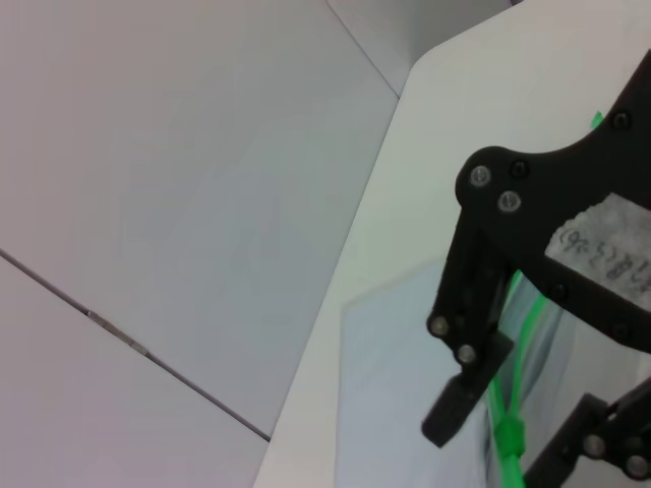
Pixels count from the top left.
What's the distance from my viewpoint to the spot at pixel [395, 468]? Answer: 370 millimeters.
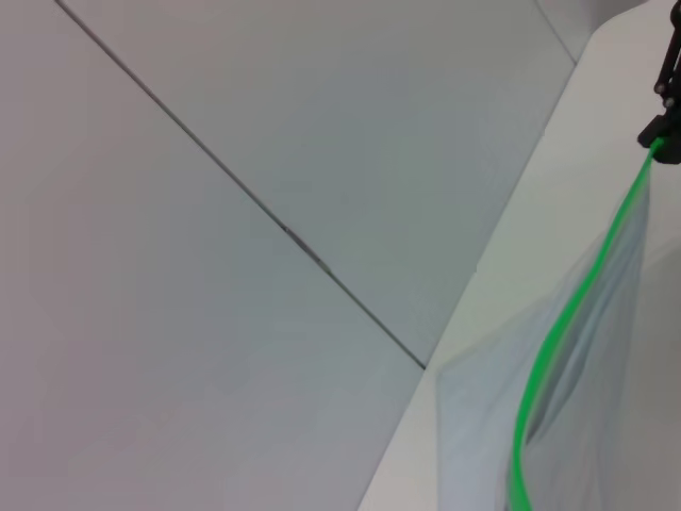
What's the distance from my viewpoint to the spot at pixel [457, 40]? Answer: 596 millimeters.
